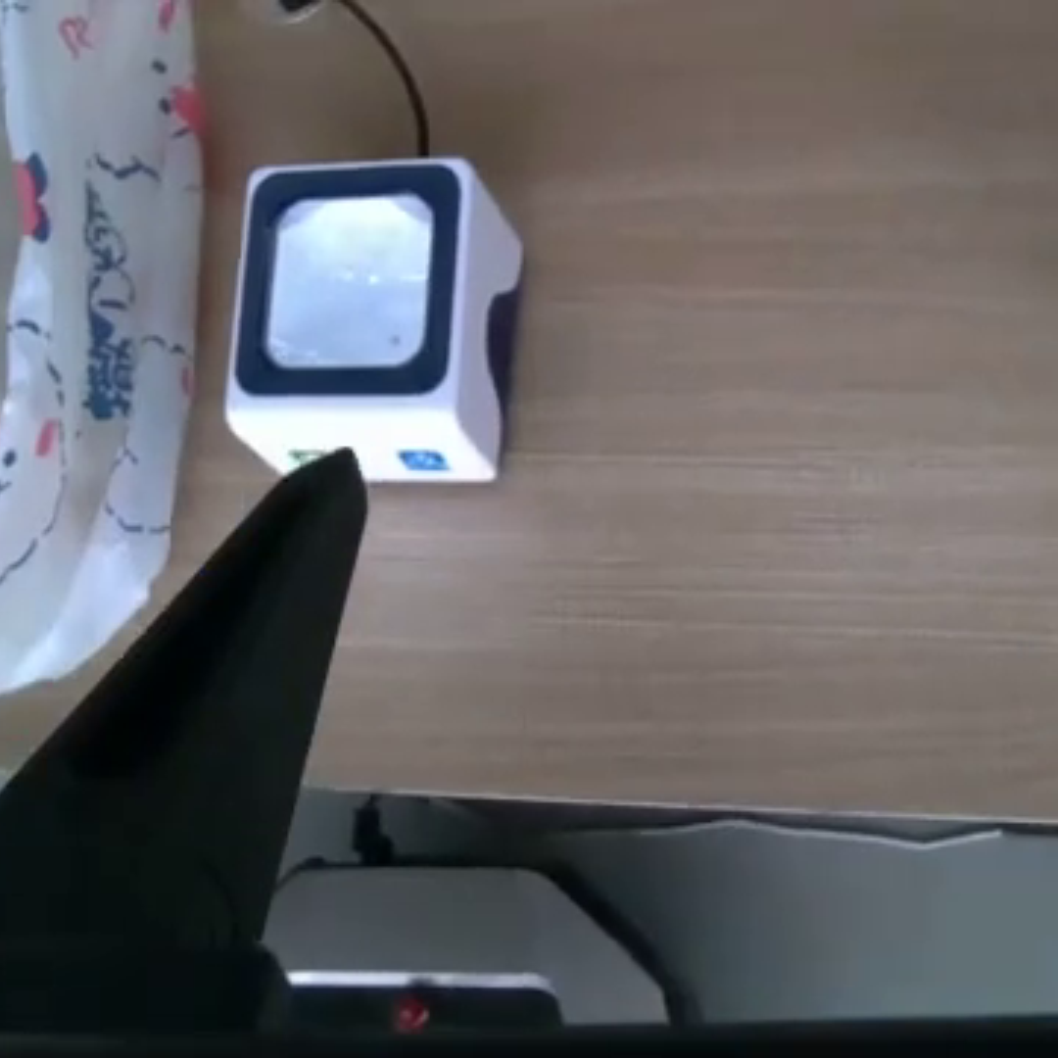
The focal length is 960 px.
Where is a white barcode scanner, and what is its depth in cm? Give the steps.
Location: (380, 260)
Opposite edges: (235, 303), (516, 329)
Size in pixels = √((516 − 235)² + (329 − 303)²) = 282 px
Real size ≈ 10.8 cm
Distance = focal length × real size ÷ size in pixels = 960 × 10.8 ÷ 282 = 36.8 cm
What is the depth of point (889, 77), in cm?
42.0
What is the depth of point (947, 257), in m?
0.390
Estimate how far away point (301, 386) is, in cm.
35.3
